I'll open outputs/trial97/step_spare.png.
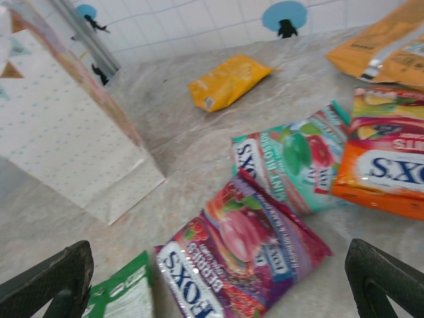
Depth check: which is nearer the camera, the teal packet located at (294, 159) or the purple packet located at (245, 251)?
the purple packet
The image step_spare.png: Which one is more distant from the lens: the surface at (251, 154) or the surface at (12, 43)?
the surface at (251, 154)
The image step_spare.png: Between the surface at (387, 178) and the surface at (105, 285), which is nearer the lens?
the surface at (387, 178)
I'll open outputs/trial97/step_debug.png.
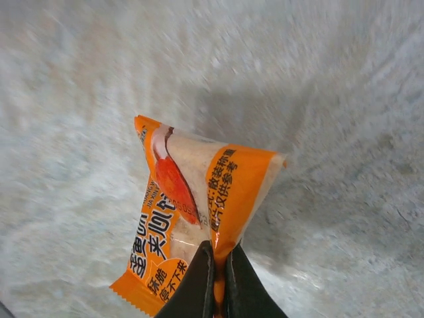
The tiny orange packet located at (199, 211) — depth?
3.6 inches
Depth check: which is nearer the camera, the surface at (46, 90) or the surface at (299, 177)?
the surface at (299, 177)
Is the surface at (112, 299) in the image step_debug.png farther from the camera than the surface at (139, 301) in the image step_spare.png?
no
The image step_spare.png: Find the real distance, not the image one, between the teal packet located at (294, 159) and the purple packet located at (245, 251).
4.4 inches
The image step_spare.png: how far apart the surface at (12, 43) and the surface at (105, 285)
10.8 inches
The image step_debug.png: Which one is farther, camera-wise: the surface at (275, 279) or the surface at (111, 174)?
the surface at (111, 174)
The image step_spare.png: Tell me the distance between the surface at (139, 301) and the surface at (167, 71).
20.6 inches
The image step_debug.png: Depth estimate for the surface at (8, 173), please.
8.8 inches
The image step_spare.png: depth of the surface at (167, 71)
25.2 inches
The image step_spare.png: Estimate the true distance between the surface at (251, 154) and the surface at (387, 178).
5.5 inches
